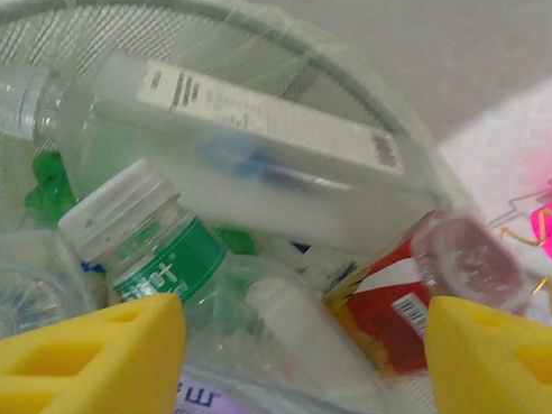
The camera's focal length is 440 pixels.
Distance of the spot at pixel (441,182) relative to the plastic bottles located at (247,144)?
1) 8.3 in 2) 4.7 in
2
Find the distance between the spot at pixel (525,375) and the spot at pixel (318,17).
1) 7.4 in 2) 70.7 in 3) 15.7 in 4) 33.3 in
3
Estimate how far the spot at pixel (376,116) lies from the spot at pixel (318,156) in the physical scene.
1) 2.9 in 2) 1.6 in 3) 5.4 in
1
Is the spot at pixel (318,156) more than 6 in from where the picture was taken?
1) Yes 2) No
1
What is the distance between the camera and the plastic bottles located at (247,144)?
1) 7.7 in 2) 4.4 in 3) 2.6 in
1
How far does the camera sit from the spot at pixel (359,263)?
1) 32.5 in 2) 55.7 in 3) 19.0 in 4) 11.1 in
4
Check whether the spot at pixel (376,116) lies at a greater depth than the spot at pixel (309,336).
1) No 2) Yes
2
